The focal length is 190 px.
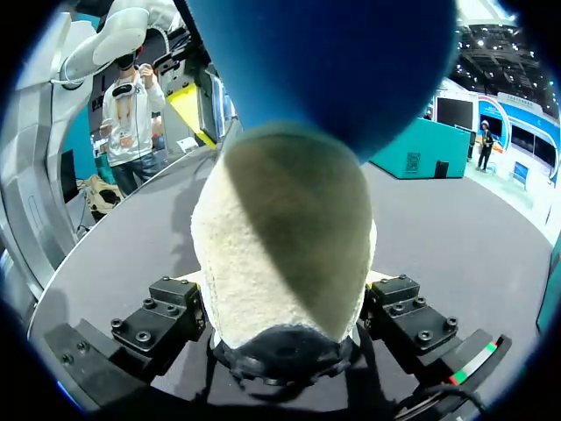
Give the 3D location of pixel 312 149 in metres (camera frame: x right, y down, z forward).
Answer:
(0.008, -0.015, 0.053)

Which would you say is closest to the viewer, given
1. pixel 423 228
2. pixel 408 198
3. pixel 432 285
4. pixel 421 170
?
pixel 432 285

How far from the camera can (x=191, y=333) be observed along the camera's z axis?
0.202 ft

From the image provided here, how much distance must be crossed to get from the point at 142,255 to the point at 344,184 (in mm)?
228

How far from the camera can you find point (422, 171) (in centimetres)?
33.8

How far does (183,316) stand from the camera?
5.7 centimetres

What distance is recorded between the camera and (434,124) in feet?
0.936

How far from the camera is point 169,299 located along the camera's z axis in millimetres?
62

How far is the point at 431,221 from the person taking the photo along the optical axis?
20.0 cm

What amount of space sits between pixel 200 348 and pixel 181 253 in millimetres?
115

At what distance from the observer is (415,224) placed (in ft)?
0.657

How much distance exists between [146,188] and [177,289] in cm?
43.7

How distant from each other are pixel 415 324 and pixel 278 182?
0.072 metres

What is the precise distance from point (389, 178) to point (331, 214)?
0.368 meters

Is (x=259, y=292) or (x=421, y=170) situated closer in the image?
(x=259, y=292)

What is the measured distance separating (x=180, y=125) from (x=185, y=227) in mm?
4754

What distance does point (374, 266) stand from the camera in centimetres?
15.1

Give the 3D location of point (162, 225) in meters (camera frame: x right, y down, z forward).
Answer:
(-0.175, 0.034, 0.224)

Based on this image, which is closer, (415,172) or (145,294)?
(145,294)

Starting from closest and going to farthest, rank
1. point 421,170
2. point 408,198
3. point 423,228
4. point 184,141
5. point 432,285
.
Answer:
point 432,285 < point 423,228 < point 408,198 < point 421,170 < point 184,141

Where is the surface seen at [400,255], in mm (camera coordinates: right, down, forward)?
(117, 54, 157)

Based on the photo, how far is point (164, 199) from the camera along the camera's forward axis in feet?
1.000

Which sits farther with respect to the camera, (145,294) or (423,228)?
(423,228)
